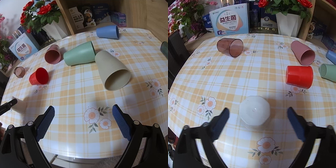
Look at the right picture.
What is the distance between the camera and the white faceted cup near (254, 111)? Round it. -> 11 centimetres from the camera.
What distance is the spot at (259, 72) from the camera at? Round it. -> Its depth is about 24 centimetres.
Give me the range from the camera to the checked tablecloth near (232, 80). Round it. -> Maybe 23 centimetres.
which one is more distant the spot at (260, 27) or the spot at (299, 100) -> Probably the spot at (260, 27).
